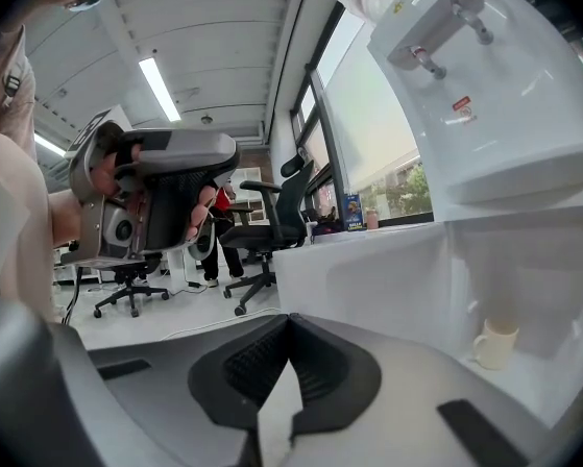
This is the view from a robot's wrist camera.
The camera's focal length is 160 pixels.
Please give distance of pixel (195,162) from pixel (263,115). Give it in cm. Roughly is fine.
Answer:
347
Can you tell how far pixel (195,162) is from the camera in cm? Roughly is fine.
Answer:
11
Give me the depth of pixel (155,325). Give it in cm. Roughly is fine.
Answer:
68
Please compute the straight-line distance between pixel (155,325) and pixel (331,222). Give it in cm. Roughly is fine.
Answer:
160
the depth at pixel (263,115) in cm? Roughly is fine.
Answer:
267
How far into the scene is pixel (375,225), counting from the camera in cm? Roughly is fine.
Answer:
102
Now find how far pixel (375,225) is from pixel (360,203). Give it in cm. Roughly is fine.
Answer:
21
